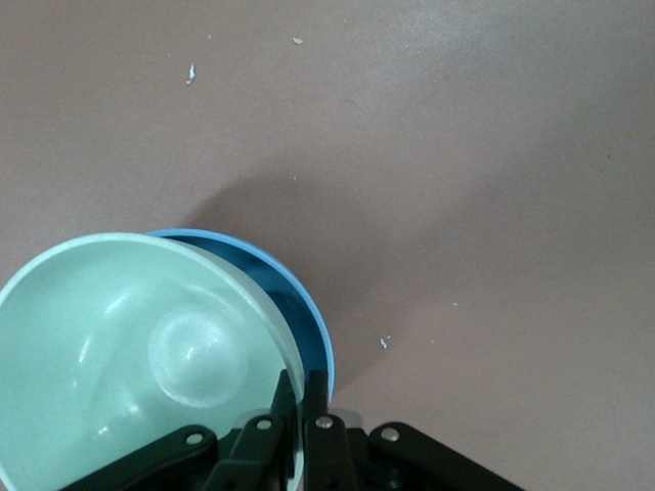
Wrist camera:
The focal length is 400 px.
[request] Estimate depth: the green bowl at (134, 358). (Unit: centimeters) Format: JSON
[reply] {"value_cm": 19.8}
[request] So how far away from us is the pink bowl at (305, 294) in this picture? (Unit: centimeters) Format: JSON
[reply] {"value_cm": null}
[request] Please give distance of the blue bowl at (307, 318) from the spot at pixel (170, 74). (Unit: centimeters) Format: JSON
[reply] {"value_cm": 15.2}
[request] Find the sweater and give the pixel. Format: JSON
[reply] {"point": null}
